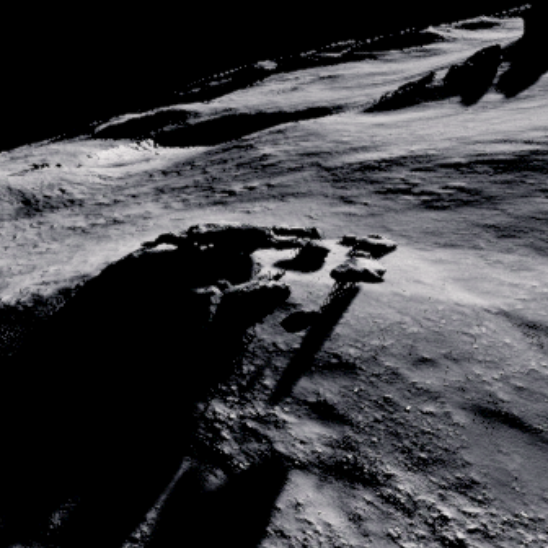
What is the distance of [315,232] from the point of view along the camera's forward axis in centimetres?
1499

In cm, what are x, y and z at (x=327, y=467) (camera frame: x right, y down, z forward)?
(64, 251, 744)

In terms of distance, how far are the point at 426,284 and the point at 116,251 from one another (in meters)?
10.1

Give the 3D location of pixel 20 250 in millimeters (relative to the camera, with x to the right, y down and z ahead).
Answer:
(-11635, -1122, 22526)

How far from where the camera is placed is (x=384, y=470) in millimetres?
7469

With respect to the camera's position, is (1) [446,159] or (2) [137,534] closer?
(2) [137,534]

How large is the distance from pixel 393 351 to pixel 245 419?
294 cm

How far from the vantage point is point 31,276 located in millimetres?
16484

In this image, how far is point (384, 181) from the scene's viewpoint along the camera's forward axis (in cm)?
1935

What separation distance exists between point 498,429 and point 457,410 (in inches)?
22.0

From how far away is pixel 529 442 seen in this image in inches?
309

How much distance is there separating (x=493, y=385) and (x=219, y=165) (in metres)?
23.7

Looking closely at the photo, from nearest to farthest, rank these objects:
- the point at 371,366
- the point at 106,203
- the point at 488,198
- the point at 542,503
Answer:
the point at 542,503 < the point at 371,366 < the point at 488,198 < the point at 106,203

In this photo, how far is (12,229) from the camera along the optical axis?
91.8 ft

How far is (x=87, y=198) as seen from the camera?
31890 millimetres

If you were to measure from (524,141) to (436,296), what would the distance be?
513 inches

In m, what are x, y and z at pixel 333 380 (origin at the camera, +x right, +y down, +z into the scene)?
(0.90, 1.67, 8.97)

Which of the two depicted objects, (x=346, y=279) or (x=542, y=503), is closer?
(x=542, y=503)

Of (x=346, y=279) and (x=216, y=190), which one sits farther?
(x=216, y=190)

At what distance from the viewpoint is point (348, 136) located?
29.4 meters

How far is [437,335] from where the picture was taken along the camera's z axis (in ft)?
32.3

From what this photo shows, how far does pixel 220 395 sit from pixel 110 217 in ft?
60.4

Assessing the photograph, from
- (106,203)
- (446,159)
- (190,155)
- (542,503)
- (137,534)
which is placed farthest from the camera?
(190,155)
